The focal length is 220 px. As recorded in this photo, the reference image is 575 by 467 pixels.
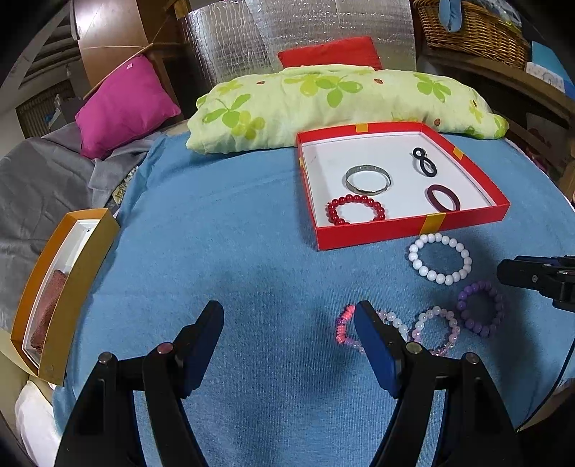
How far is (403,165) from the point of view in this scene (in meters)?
0.28

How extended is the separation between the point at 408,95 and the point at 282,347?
0.47 m

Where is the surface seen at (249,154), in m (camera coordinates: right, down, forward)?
(-0.076, -0.188, 0.418)

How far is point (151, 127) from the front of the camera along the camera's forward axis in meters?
0.55

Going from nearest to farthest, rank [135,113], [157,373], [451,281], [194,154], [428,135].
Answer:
[157,373]
[451,281]
[428,135]
[194,154]
[135,113]

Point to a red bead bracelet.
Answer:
(355, 214)

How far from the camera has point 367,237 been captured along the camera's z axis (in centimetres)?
20.6

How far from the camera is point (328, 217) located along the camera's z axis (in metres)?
0.24

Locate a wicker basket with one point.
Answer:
[471,32]

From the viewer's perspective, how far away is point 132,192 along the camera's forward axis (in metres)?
0.42

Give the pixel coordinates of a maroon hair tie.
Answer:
[443,197]

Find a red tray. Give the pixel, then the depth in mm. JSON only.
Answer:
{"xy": [413, 232], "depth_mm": 200}

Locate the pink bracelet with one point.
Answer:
[346,328]

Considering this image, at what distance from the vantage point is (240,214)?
29.1 cm

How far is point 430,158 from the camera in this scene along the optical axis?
28.9cm

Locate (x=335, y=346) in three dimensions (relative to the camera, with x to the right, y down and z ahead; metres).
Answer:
(0.038, 0.079, 0.160)

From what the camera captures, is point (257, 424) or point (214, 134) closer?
point (257, 424)

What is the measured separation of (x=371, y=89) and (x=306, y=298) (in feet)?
1.27

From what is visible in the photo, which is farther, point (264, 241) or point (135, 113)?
point (135, 113)

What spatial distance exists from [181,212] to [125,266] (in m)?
0.13

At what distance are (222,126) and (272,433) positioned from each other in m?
0.46

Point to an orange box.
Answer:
(61, 287)

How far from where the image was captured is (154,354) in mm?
66
